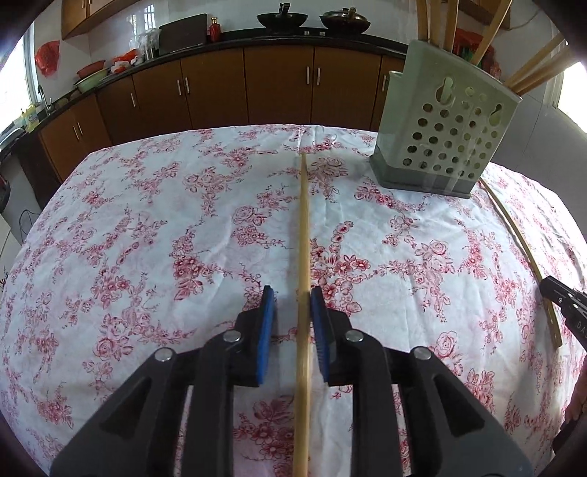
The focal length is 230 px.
Which lies at the greater depth: the floral tablecloth at <147, 228> or the cabinets at <220, 92>?
[1] the cabinets [2] the floral tablecloth

[1] the cabinets

In this photo, does point <343, 87> lie less than 46 cm from the point the shot was taken from?
[1] No [2] Yes

[1] No

As seen in the photo, which lies farther from the camera: point <330, 359> or the perforated holder at <444, 136>?
[1] point <330, 359> [2] the perforated holder at <444, 136>

[2] the perforated holder at <444, 136>

Estimate how far from the lens point <266, 237> is.
[1] 28 cm [2] 16 cm [3] 9 cm

[2] 16 cm

Give me the depth of point <116, 271>.
[1] 24 cm [2] 45 cm [3] 13 cm

[3] 13 cm

how far away is point <275, 346> from the camera in this shot
[1] 18 cm [2] 11 cm

[2] 11 cm

How far is the floral tablecloth at <147, 228> to the cabinets at <220, 92>?
[1] 43 cm [2] 73 cm [3] 125 cm

[3] 125 cm

What's the camera depth reading for point <217, 184>?
[1] 14 cm [2] 28 cm [3] 20 cm

[3] 20 cm

